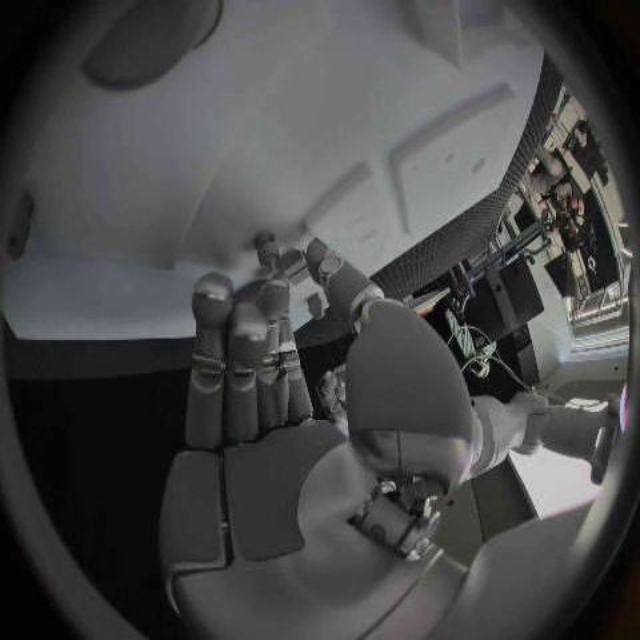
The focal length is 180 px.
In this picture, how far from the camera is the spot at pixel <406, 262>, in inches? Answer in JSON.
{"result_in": 11}

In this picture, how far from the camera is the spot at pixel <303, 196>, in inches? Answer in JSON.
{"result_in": 4}

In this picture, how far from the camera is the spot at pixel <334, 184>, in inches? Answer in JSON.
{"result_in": 4}

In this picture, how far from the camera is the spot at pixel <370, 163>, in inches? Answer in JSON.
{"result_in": 3}

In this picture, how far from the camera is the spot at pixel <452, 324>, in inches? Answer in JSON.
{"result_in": 75}

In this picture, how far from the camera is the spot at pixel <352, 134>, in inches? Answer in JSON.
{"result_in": 3}

